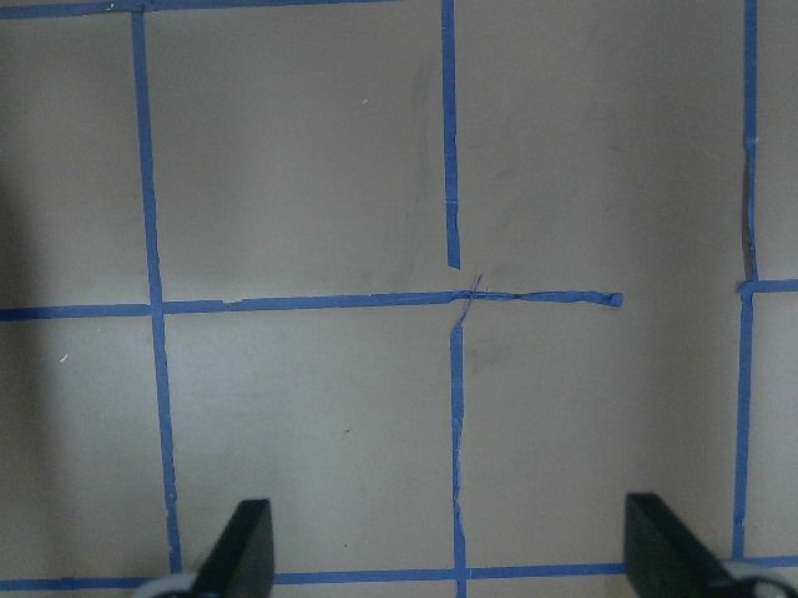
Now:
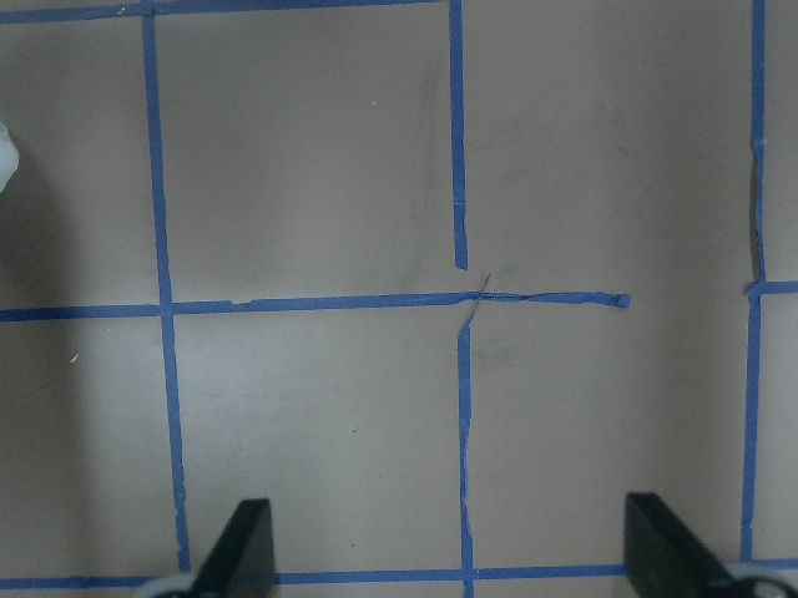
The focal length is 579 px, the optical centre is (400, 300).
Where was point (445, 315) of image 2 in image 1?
[438, 314]
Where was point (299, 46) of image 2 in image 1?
[290, 44]
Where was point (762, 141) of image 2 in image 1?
[754, 139]
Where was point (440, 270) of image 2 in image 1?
[433, 269]
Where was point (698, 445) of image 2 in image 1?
[691, 443]
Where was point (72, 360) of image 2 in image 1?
[62, 360]
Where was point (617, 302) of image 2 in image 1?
[610, 301]
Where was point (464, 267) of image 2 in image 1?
[456, 266]
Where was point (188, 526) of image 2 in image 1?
[180, 526]
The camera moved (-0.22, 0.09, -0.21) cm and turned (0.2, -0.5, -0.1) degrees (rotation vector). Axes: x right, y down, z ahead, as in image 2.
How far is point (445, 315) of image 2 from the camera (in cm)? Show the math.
In image 1: (438, 314)
Lens distortion: small
Without the rotation = (438, 314) rotated by (-0.2, 0.5, 0.1) degrees = (443, 316)
Shift in x = 443 − 445 = -2 px, too small to triangulate
Estimated depth ≈ 48.1 cm
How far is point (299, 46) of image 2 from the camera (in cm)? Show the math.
In image 1: (290, 44)
Lens distortion: small
Without the rotation = (290, 44) rotated by (-0.2, 0.5, 0.1) degrees = (296, 47)
Shift in x = 296 − 299 = -3 px, too small to triangulate
Estimated depth ≈ 45.8 cm
